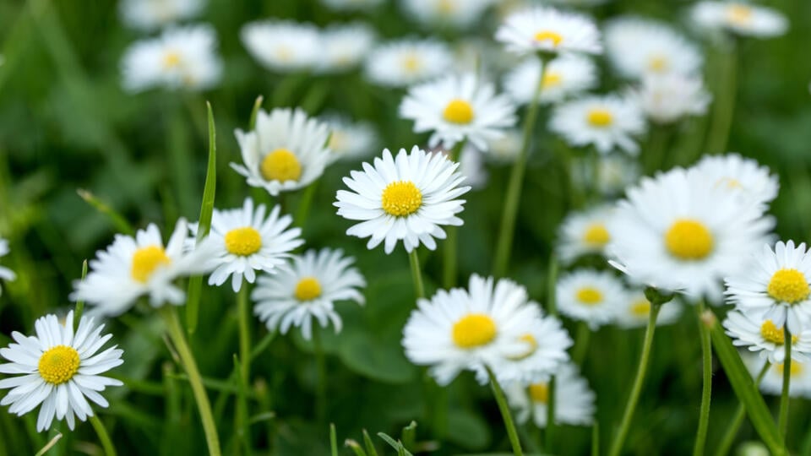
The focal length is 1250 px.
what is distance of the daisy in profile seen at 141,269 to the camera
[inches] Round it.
8 in
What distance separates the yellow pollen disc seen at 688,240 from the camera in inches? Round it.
7 in
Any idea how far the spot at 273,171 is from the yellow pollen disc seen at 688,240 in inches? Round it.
4 in
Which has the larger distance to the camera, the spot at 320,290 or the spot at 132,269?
The spot at 320,290
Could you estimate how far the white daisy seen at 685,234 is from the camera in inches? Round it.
7 in
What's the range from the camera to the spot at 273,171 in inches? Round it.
10 in
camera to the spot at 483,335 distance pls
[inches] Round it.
9 in
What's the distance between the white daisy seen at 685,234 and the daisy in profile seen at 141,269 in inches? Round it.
3 in
